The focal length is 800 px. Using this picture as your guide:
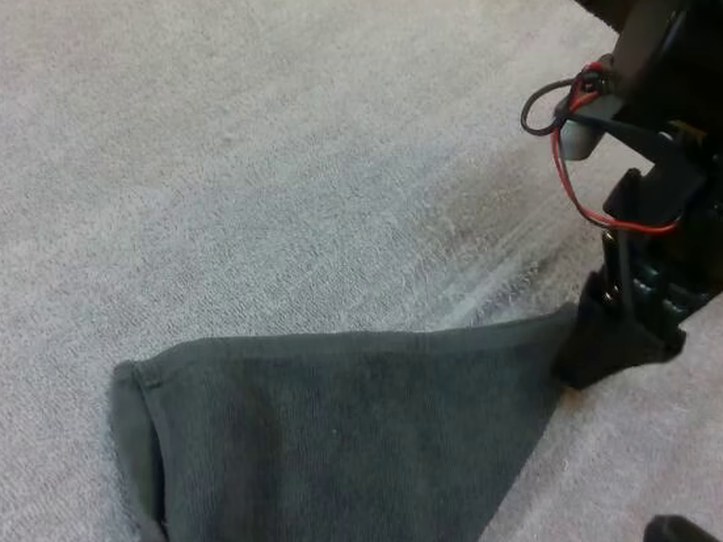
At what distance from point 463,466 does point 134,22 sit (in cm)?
32.4

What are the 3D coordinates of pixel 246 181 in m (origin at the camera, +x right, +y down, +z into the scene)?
(-0.065, -0.050, 0.452)

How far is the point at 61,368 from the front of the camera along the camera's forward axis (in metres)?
0.378

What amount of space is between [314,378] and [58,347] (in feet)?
0.403

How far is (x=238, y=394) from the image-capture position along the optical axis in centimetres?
38.7

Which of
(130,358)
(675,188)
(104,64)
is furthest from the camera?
(104,64)

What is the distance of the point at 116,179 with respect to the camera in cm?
43.8

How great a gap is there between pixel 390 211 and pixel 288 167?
0.064m

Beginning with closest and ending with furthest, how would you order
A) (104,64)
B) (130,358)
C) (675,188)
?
1. (675,188)
2. (130,358)
3. (104,64)

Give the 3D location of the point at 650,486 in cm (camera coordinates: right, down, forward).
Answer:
(14.8, 11.0, 40.8)

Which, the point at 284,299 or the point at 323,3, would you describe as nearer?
the point at 284,299

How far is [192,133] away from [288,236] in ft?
0.281

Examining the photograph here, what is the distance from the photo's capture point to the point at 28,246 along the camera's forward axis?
1.337ft

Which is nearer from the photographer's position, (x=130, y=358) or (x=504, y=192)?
(x=130, y=358)

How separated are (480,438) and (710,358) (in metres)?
0.154

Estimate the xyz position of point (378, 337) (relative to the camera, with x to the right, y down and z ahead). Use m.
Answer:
(0.009, 0.035, 0.419)

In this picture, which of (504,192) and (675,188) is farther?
(504,192)

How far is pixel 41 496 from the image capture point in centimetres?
34.6

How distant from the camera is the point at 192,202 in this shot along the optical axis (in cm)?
44.0

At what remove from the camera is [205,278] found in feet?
1.369

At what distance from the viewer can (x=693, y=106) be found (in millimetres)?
272

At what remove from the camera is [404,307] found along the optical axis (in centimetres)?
43.2
